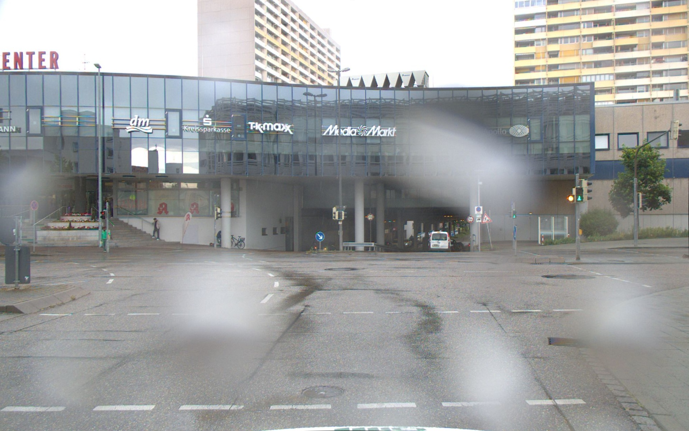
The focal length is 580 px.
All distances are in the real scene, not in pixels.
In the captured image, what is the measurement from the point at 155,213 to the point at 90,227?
19.5 ft

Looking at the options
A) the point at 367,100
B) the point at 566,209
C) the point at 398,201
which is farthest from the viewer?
the point at 398,201

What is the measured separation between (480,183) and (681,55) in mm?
38574

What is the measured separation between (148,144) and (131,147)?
122 centimetres

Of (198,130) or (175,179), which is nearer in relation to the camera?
(198,130)

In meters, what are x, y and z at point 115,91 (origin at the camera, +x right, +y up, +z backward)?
(-17.12, 8.35, -42.21)

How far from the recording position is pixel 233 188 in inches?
1940

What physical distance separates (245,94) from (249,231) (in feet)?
38.0

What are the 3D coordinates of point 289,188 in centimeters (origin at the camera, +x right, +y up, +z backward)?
(-619, 230, -5903)

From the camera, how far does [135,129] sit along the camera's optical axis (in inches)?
1658

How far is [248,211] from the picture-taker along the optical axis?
50.3 meters

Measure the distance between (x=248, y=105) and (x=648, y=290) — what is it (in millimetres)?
36853

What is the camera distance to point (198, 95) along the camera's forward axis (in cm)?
4329

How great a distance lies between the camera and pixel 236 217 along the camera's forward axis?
49.4m

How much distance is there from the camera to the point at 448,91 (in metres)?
47.7

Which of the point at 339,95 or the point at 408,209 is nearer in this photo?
the point at 339,95

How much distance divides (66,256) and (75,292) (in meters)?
25.0

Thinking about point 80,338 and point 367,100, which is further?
point 367,100

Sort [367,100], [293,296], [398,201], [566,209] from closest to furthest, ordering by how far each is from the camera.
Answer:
[293,296]
[367,100]
[566,209]
[398,201]

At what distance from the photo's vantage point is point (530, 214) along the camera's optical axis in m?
54.4

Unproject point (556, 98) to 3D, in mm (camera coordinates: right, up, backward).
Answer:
(16659, 8700, -46797)

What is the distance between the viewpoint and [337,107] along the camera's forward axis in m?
46.9

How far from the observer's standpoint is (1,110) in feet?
137
